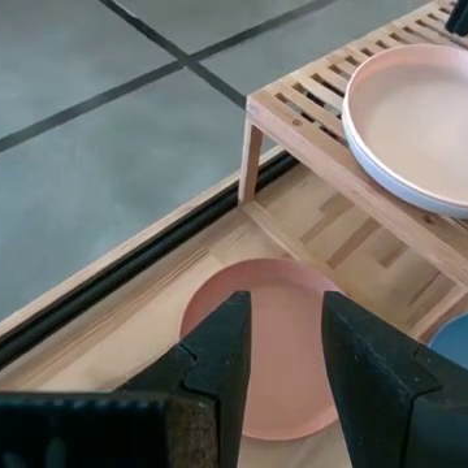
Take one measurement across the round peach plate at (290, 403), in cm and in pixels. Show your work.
Physical size ≈ 18.1 cm
Edge pixels: (259, 259), (259, 438)
Size in pixels = 438 − 259 = 179 px
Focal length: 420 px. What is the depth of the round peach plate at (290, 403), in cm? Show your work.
Depth = focal length × physical size / size in pixels = 420 × 18.1 / 179 = 42.5 cm
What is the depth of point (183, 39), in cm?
230.1
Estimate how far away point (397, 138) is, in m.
0.36
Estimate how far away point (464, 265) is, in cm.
31.1
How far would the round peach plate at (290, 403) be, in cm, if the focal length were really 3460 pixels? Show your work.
Depth = focal length × physical size / size in pixels = 3460 × 18.1 / 179 = 349.9 cm
